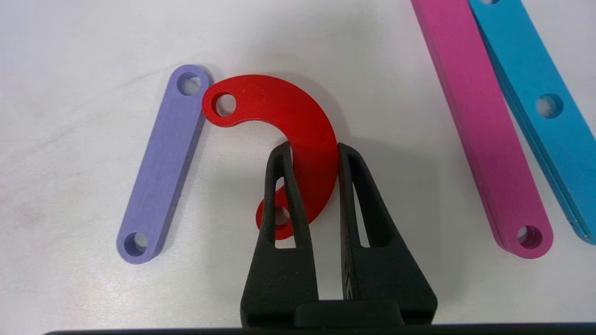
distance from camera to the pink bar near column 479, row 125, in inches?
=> 4.7in or so.
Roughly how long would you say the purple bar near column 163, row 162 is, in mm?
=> It measures roughly 89mm.
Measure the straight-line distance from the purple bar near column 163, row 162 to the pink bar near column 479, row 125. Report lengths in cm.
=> 13.0cm
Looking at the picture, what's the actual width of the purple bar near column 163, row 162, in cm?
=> I'd estimate 2.0cm.
